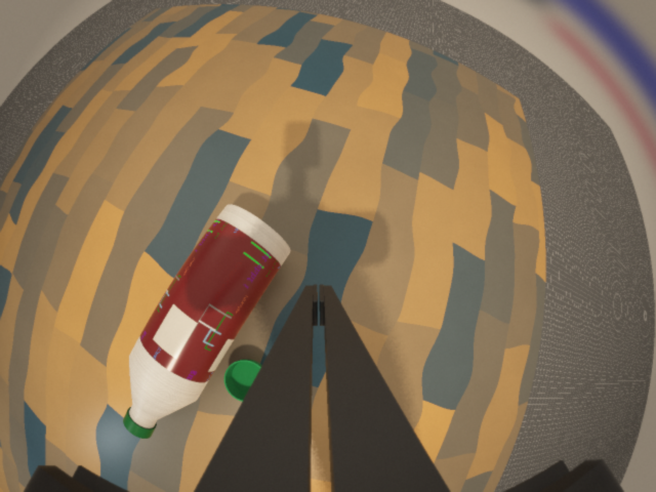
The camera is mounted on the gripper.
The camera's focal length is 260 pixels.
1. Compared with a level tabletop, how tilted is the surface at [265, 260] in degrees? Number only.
51
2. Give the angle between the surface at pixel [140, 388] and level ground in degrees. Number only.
27
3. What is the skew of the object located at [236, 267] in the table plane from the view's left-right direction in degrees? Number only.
60
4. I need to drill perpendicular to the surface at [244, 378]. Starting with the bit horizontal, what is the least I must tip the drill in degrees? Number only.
90
